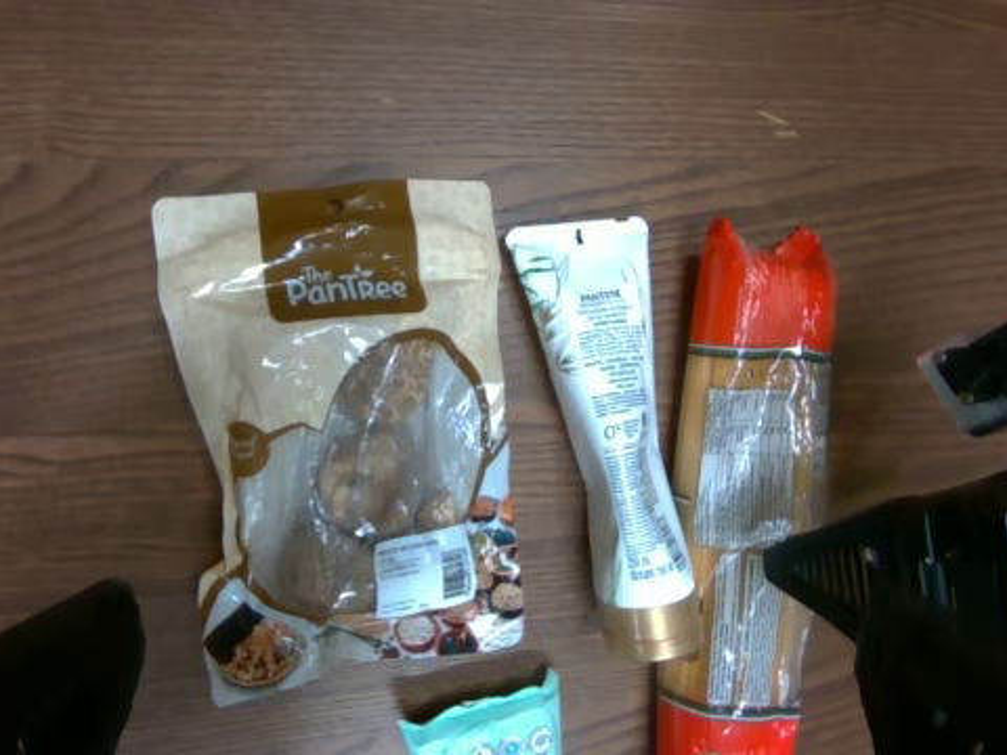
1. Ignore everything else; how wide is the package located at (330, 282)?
Around 13.2cm across.
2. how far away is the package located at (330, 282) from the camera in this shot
Roughly 30.0cm from the viewpoint.
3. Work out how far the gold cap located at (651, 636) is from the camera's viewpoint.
Approximately 31.1cm.
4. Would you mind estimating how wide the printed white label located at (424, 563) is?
My estimate is 4.5cm.
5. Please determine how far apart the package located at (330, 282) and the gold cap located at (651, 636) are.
About 21.6cm.
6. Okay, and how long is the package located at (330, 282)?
Around 21.6cm, longest side.
